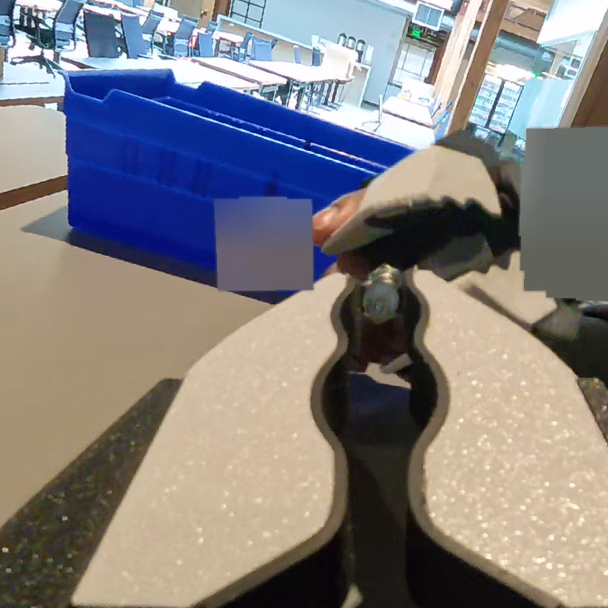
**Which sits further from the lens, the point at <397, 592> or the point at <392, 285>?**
point at <397, 592>

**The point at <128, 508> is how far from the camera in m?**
0.077

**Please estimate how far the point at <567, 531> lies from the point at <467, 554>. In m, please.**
0.013

